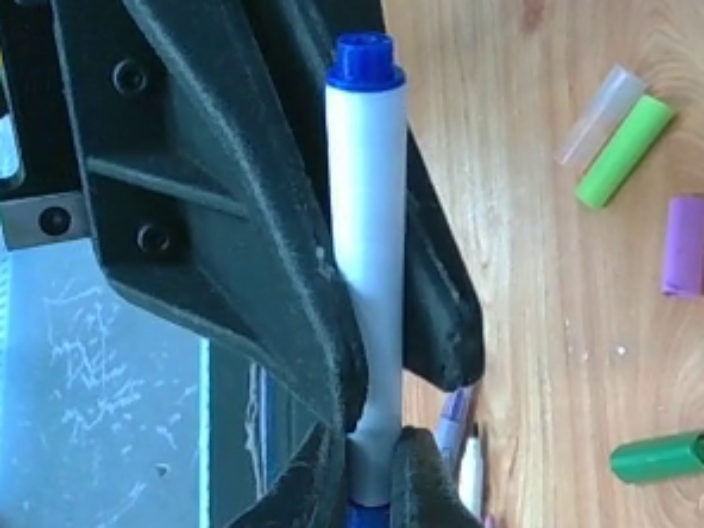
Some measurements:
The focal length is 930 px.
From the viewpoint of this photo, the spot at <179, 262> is 179 mm away.
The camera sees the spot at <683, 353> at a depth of 282 mm.
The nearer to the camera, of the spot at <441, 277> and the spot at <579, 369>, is the spot at <441, 277>.
